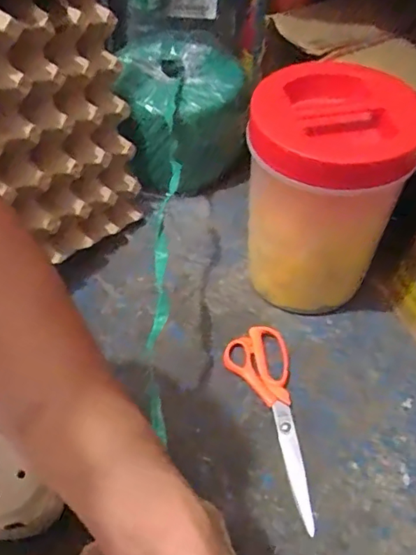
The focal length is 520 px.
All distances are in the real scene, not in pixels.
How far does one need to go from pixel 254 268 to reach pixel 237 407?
0.166m

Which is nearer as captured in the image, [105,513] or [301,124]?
[105,513]

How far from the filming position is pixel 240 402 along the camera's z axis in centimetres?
55.1

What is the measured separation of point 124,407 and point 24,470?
22.7 cm

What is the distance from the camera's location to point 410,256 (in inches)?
23.35

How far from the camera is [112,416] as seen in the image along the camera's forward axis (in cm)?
26.7

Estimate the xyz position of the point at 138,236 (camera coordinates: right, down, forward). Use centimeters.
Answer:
(-9.8, -5.8, 73.5)

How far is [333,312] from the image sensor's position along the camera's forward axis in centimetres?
63.2

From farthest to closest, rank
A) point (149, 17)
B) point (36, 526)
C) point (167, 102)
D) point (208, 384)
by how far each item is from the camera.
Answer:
point (149, 17)
point (167, 102)
point (208, 384)
point (36, 526)

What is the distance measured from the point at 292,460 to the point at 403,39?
19.72 inches

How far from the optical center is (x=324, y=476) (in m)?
0.496

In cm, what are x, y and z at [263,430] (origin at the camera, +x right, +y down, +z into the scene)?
(5.8, 15.9, 53.2)

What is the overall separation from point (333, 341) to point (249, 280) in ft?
0.426

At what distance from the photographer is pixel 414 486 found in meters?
0.491

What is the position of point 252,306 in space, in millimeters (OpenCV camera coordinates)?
(54, 36, 637)

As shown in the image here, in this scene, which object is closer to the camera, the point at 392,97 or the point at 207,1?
the point at 392,97

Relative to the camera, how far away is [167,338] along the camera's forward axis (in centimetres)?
60.5

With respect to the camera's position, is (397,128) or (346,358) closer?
(397,128)

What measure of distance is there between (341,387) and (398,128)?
10.61 inches

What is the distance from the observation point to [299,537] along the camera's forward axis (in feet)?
1.515

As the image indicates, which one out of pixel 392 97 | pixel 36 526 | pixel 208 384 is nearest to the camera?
pixel 36 526

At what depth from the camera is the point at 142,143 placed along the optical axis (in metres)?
0.707
